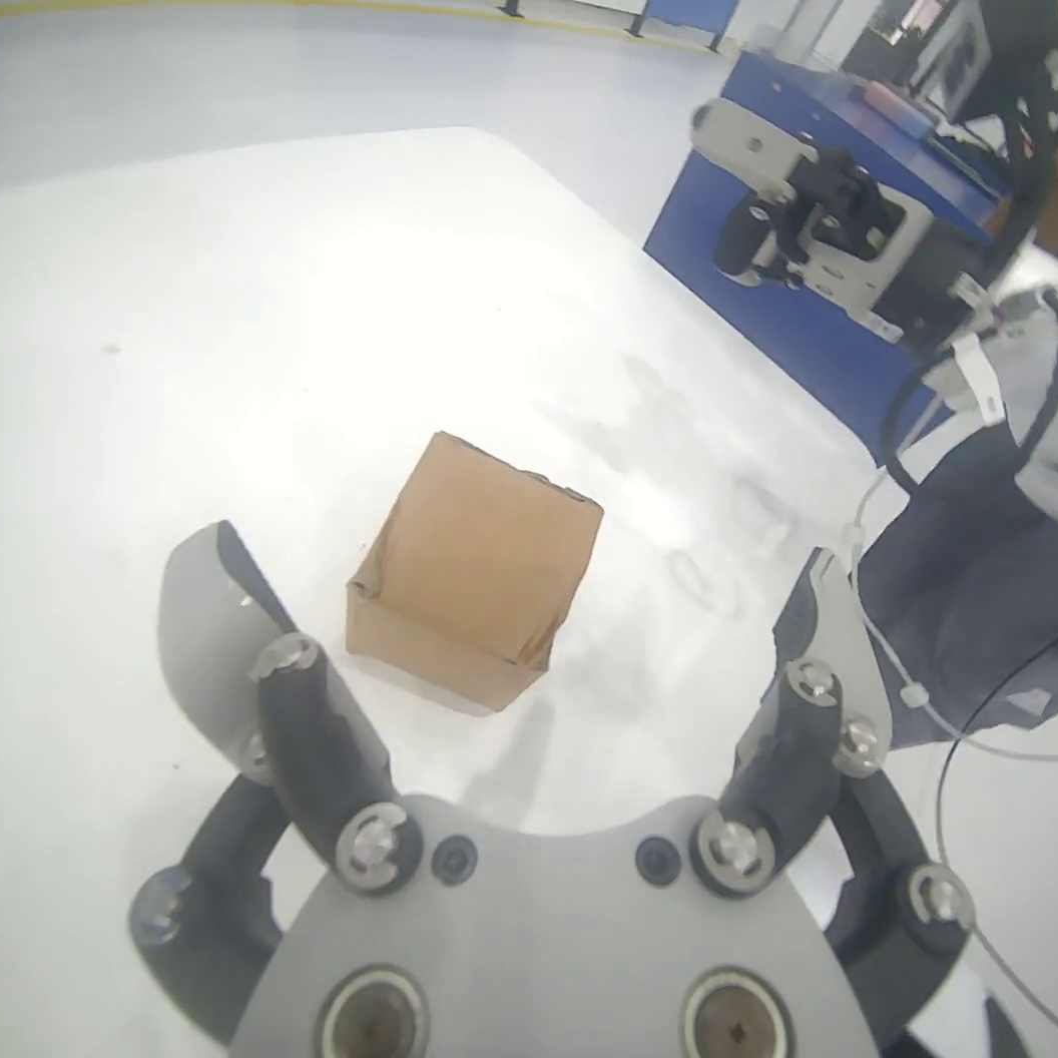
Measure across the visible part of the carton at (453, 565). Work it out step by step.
Actual size ≈ 7.5 cm
Endpoints: (378, 534), (567, 612)
Apparent size = sqrt((567 - 378)^2 + (612 - 534)^2) = 204 px
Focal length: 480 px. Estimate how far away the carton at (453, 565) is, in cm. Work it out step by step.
Distance from the camera = focal length * actual size / apparent size = 480 * 7.5 / 204 = 17.6 cm
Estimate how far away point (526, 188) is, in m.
0.503
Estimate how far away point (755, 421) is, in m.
0.436
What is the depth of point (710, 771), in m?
0.259
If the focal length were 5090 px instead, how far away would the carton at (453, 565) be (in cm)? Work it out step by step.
Distance from the camera = focal length * actual size / apparent size = 5090 * 7.5 / 204 = 187.1 cm
